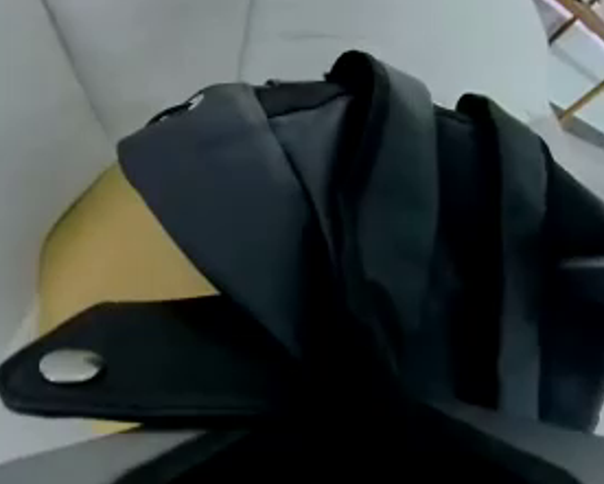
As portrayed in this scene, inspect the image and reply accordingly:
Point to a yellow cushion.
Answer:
[108,261]

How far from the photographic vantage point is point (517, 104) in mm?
413

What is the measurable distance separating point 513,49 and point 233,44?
0.38 meters

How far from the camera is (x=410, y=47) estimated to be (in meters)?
0.35

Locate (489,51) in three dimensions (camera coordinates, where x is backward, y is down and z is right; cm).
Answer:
(-36.9, -26.1, 24.9)

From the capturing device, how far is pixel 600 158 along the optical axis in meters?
1.32

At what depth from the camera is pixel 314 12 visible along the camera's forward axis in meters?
0.31

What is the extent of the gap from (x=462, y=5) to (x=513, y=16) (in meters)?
0.09

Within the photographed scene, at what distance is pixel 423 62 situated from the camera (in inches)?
14.50

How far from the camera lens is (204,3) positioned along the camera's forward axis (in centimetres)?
27.3

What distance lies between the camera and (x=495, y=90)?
1.314 ft

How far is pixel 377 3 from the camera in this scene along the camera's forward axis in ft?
1.04

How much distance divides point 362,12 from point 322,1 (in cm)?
4.7

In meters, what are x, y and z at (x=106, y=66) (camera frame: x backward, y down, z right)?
(-0.286, -0.173, -0.198)
